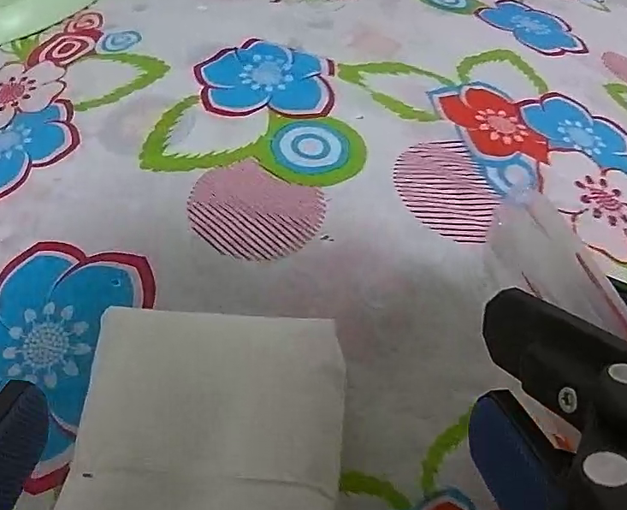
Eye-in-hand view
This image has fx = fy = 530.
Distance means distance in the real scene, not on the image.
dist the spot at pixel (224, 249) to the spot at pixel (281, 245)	21 mm
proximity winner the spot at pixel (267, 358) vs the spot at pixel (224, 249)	the spot at pixel (267, 358)
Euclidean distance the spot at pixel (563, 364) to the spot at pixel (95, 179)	194 mm
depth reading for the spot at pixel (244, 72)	273 mm
